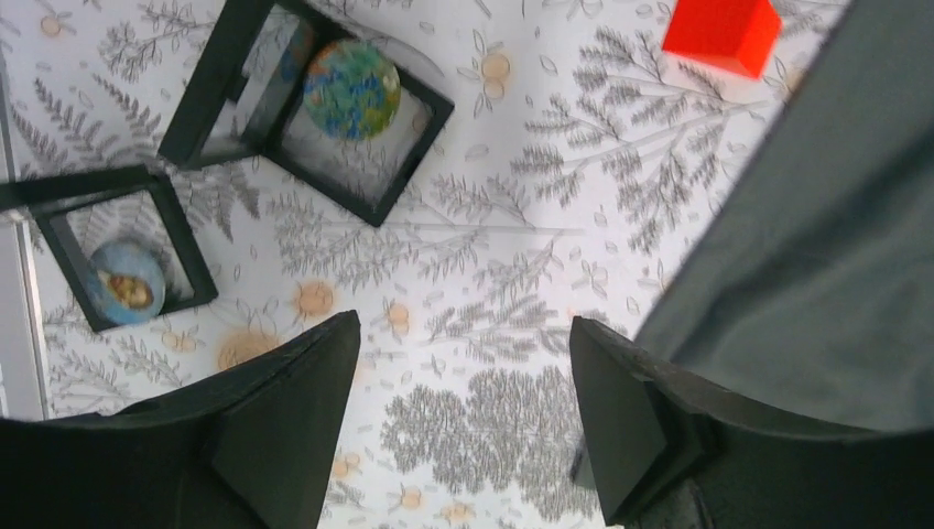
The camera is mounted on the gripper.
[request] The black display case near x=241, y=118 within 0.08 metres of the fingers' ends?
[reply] nope
